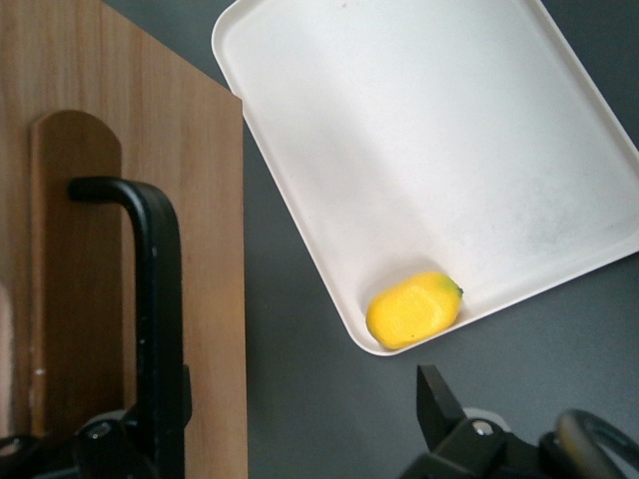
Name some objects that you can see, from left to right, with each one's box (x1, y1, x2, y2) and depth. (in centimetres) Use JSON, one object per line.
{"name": "wooden box with handle", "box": [0, 0, 248, 478], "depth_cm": 17.7}
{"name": "white tray", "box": [212, 0, 639, 355], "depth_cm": 33.2}
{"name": "yellow lemon", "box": [366, 271, 463, 349], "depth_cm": 30.3}

